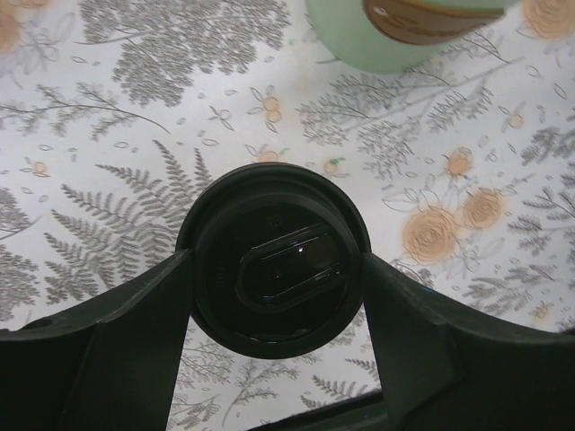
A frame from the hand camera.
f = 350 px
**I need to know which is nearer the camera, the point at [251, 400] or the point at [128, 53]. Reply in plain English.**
When the point at [251, 400] and the point at [128, 53] are compared by distance to the camera, the closer is the point at [128, 53].

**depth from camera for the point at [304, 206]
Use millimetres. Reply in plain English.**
In camera coordinates, the point at [304, 206] has a depth of 140 millimeters.

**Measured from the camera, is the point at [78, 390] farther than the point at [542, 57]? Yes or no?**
No.

